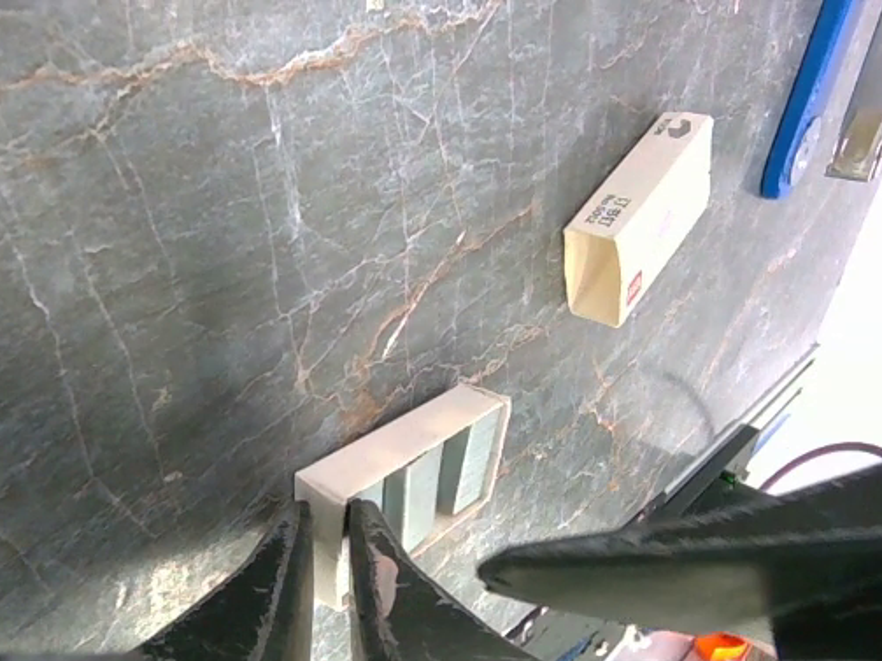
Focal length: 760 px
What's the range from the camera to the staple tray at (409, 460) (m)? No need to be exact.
That's 0.16 m.
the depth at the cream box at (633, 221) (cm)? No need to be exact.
Maybe 19 cm.
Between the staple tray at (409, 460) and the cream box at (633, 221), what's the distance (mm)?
It comes to 91 mm.
